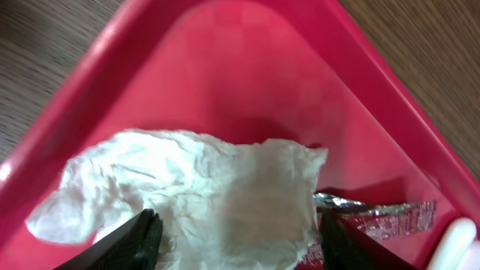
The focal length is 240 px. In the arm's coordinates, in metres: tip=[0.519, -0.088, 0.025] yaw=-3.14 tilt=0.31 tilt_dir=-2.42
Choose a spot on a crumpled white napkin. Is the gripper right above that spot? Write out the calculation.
Crumpled white napkin: pixel (196, 188)
Going straight down, the gripper lands at: (232, 204)
Offset right in the image ≈ -0.015 m
Offset up in the image ≈ 0.006 m
Image right, in the arm's axes = (cos(yaw), sin(yaw)) = (cos(-3.14), sin(-3.14)) = (-1.000, -0.002)
Image up, in the arm's axes = (-sin(yaw), cos(yaw)) = (0.002, -1.000)
Move = offset right × image right + offset up × image up = -0.015 × (-1.000, -0.002) + 0.006 × (0.002, -1.000) = (0.015, -0.006) m
Goal = tip + move = (0.519, -0.088) + (0.015, -0.006) = (0.534, -0.094) m
Length of the move = √(0.015² + (-0.006)²) = 0.016 m
Lined up (within 0.02 m)? 0.016 < 0.02, so yes
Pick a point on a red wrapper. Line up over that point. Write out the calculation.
Red wrapper: pixel (382, 214)
Going straight down, the gripper lands at: (232, 204)
Offset right in the image ≈ 0.097 m
Offset up in the image ≈ -0.026 m
Image right, in the arm's axes = (cos(yaw), sin(yaw)) = (cos(-3.14), sin(-3.14)) = (-1.000, -0.002)
Image up, in the arm's axes = (-sin(yaw), cos(yaw)) = (0.002, -1.000)
Move = offset right × image right + offset up × image up = 0.097 × (-1.000, -0.002) + (-0.026) × (0.002, -1.000) = (-0.097, 0.026) m
Goal = tip + move = (0.519, -0.088) + (-0.097, 0.026) = (0.422, -0.062) m
Length of the move = √((-0.097)² + 0.026²) = 0.100 m
Lined up to begin with (within 0.02 m)? 0.100 ≥ 0.02, so no
